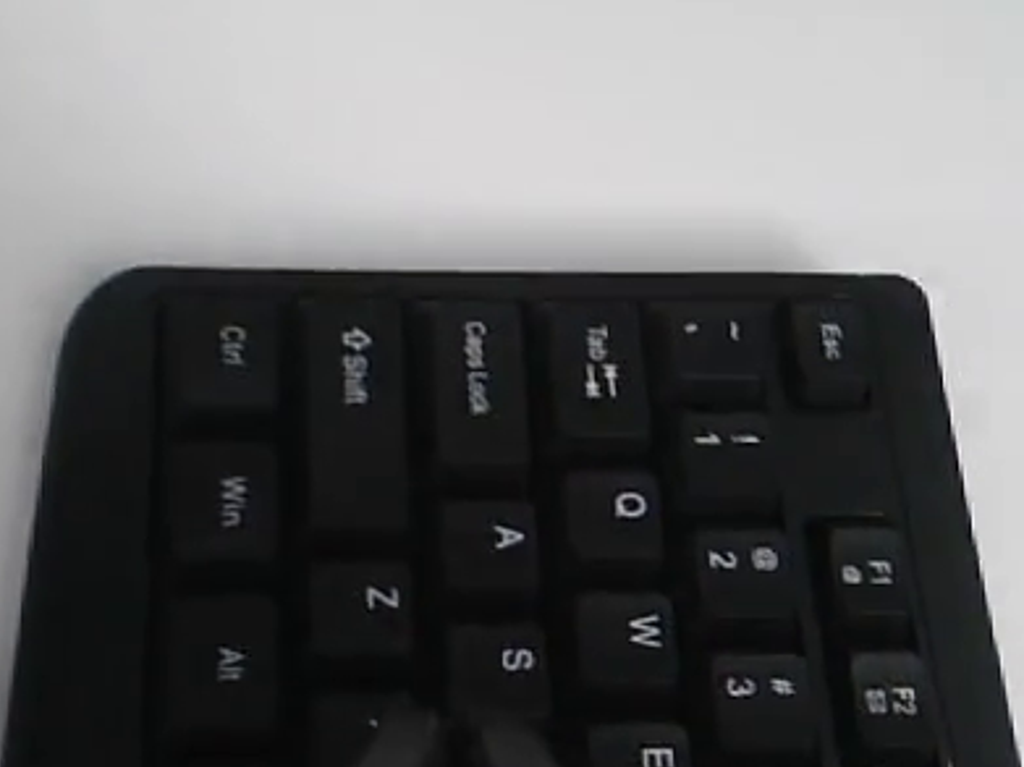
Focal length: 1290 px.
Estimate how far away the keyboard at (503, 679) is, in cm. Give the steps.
True span ≈ 14.3 cm
Endpoints: (23, 628), (1010, 734)
Span in pixels = sqrt((1010 - 23)^2 + (734 - 628)^2) = 993 px
Distance = focal length * true span / span in pixels = 1290 * 14.3 / 993 = 18.6 cm
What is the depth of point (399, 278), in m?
0.207
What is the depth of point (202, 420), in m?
0.192
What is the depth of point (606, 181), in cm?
23.7
